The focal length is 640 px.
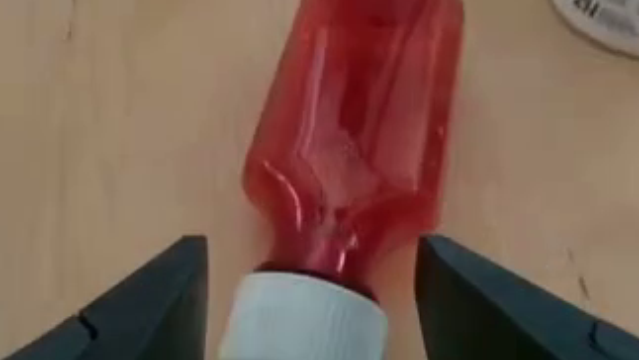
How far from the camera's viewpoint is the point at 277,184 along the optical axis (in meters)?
0.130

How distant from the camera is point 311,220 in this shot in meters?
0.126

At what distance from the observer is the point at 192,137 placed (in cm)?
16.5

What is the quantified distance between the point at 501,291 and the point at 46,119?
128 mm

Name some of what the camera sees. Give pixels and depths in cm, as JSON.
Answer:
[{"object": "red-orange bottle", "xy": [359, 119], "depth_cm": 13.8}]

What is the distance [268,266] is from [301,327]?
0.054 feet

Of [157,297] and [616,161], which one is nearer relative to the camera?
[157,297]

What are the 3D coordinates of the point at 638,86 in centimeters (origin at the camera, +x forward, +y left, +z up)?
(18.6, -8.6, 2.6)

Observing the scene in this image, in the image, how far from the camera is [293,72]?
0.486 ft

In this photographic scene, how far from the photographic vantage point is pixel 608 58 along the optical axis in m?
0.192

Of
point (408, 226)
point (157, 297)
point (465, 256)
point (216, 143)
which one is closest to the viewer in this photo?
point (157, 297)

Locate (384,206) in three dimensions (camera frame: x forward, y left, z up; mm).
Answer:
(130, -12, -5)

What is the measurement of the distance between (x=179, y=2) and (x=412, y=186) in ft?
0.334

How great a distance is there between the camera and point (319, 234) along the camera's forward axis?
0.408 ft

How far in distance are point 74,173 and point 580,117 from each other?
0.133 metres

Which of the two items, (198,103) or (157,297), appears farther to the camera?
(198,103)

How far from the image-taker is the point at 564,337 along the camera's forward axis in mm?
73

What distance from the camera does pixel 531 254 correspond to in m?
0.154
